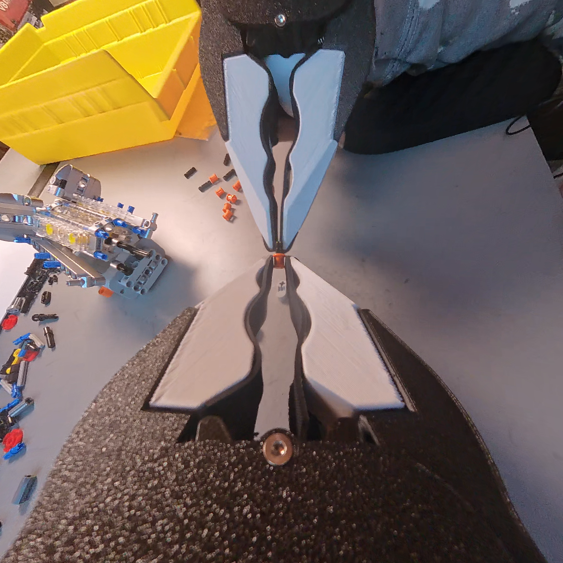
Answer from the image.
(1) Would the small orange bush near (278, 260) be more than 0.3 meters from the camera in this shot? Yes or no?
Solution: No
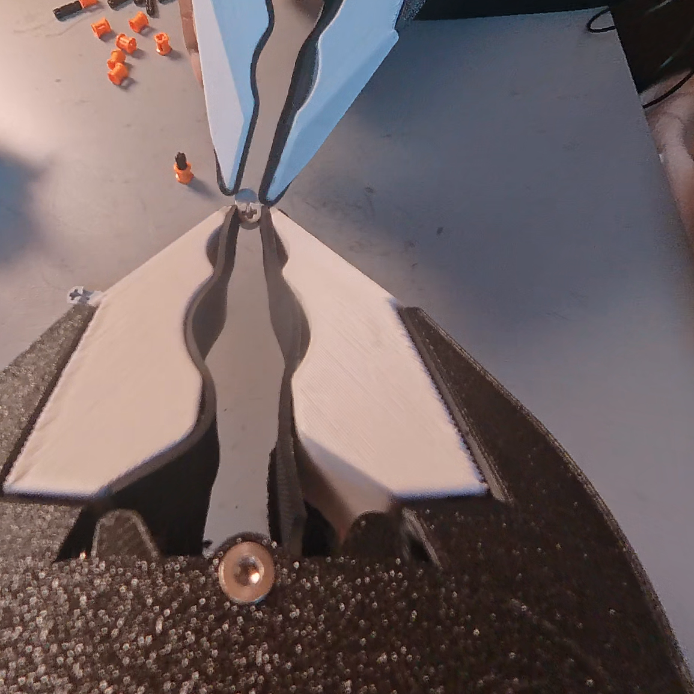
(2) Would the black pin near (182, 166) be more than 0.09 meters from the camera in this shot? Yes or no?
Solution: Yes
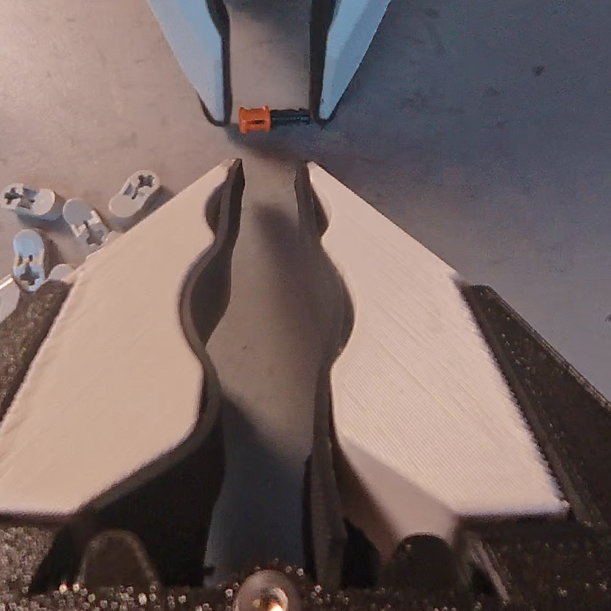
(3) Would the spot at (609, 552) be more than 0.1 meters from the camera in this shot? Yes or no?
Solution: No
